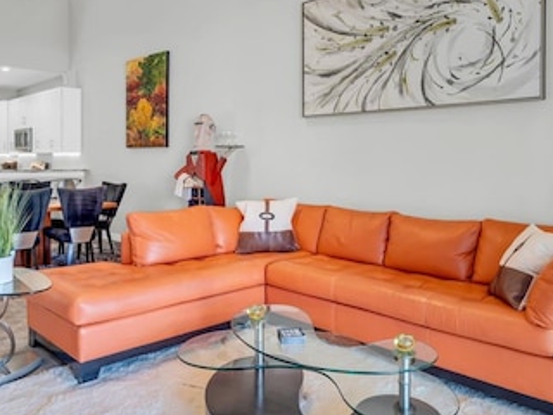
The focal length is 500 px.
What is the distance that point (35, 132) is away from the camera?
332 inches

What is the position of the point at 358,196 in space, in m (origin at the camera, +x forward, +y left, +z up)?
(4.10, -0.69, 0.11)

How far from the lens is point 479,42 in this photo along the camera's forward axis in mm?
3197

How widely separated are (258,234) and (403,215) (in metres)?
1.14

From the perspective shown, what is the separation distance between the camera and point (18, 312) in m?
4.14

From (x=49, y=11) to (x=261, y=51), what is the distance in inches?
189

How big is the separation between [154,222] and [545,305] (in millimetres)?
2602

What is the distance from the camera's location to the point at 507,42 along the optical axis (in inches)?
121

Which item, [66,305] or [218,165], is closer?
[66,305]

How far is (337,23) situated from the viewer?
402 cm

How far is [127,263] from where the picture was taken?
367cm

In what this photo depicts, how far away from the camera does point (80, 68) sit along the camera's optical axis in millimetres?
7745

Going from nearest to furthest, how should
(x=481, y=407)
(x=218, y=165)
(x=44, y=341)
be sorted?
(x=481, y=407)
(x=44, y=341)
(x=218, y=165)

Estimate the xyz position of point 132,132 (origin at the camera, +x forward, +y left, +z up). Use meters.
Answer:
(6.69, 1.92, 1.03)

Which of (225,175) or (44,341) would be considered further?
(225,175)

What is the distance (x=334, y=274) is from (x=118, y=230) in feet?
15.2

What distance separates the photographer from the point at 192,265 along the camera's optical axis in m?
3.55

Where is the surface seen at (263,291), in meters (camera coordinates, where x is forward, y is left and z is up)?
(3.58, 0.08, -0.57)

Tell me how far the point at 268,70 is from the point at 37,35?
4839mm

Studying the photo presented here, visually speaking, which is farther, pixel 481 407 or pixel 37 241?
pixel 37 241

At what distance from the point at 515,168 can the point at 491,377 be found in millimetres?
1402

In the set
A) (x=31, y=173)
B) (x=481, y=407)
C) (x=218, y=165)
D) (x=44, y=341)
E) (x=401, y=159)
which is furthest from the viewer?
(x=31, y=173)

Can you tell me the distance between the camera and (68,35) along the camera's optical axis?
7945mm
